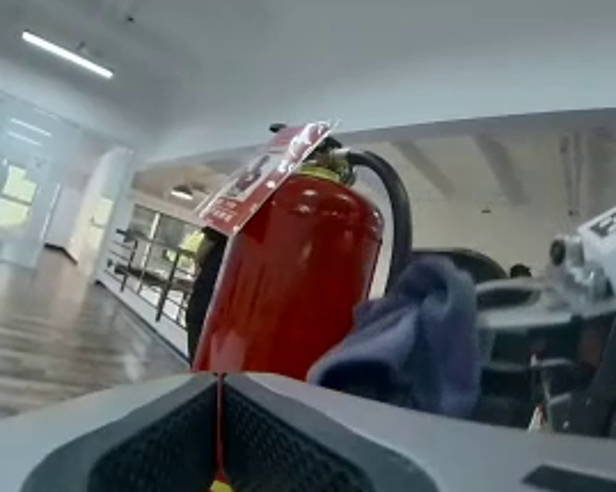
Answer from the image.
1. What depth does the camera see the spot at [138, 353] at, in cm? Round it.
271 cm.
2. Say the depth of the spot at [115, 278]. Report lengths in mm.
4512 mm or so.
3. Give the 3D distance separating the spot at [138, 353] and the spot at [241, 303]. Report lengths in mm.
About 2948 mm apart.
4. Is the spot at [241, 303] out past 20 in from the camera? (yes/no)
no
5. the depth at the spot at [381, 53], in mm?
2507 mm, roughly.
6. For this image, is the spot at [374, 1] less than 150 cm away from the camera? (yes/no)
no
